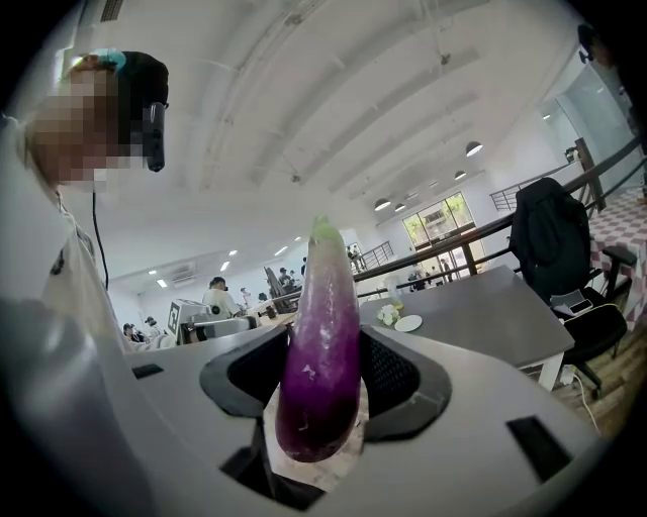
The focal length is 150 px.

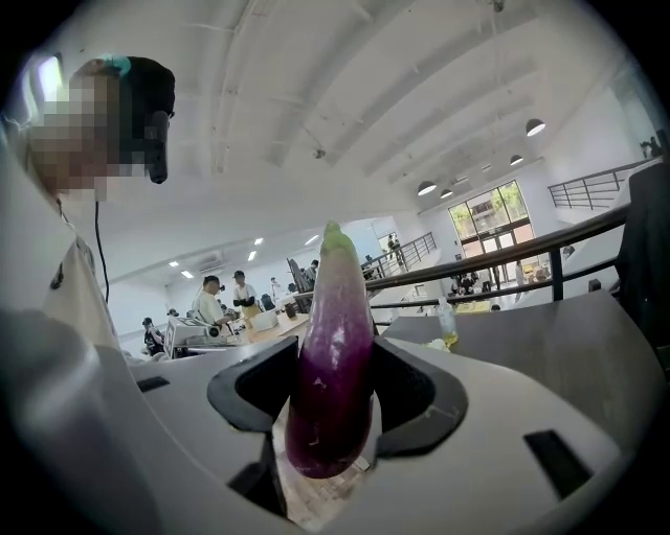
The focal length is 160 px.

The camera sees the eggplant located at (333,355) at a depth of 93 mm.
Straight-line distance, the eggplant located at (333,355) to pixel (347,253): 70 mm.
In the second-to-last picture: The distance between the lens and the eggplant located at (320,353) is 78 mm.
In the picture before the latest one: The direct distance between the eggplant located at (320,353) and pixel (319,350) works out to 2 mm.
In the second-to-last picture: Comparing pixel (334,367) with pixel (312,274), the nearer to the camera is pixel (334,367).
